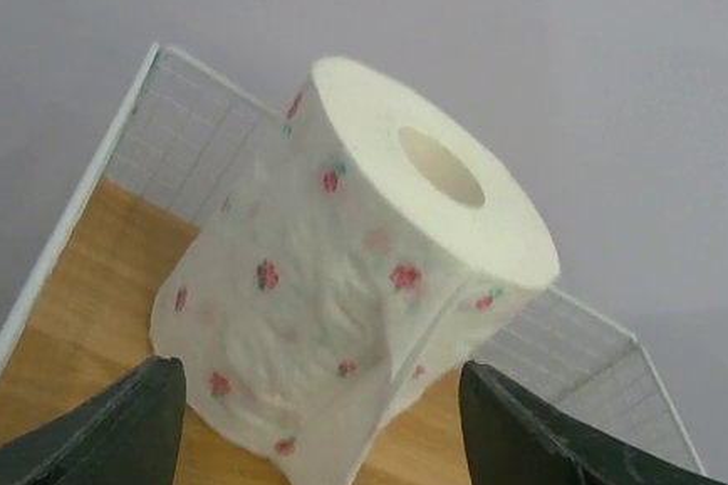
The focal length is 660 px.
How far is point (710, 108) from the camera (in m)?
0.426
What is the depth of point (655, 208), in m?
0.479
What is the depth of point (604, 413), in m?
0.372
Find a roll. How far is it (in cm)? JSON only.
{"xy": [376, 244], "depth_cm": 18.6}
